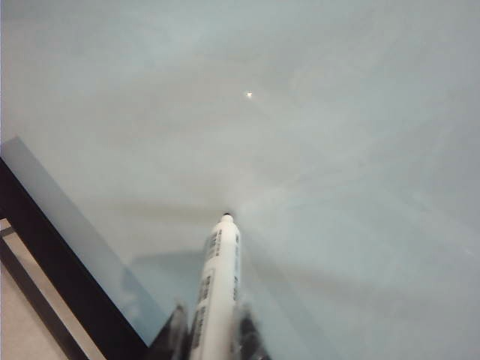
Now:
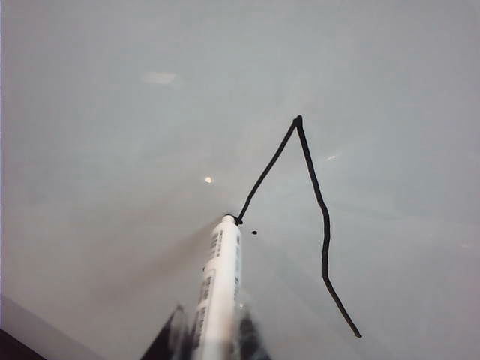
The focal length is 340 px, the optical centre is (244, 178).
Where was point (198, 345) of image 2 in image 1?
on the gripper
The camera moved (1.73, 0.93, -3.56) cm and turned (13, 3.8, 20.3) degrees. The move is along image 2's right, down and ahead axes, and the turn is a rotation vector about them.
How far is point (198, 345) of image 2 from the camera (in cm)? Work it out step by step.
In image 1: it moves with the camera, so can't triangulate
Depth by eye ~ 8.6 cm
